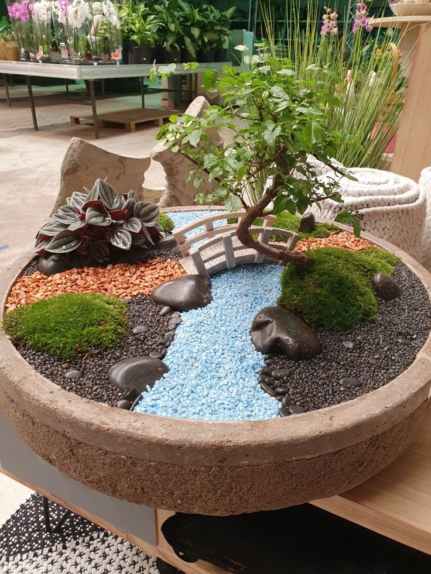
proximity winner the white knitted pot cover at <382, 206> vs the bonsai tree: the bonsai tree
estimated depth of the wooden arched bridge: 39.9 inches
the point at <377, 315> depth value: 37.0 inches
viewer distance to the point at <199, 294>: 38.0 inches
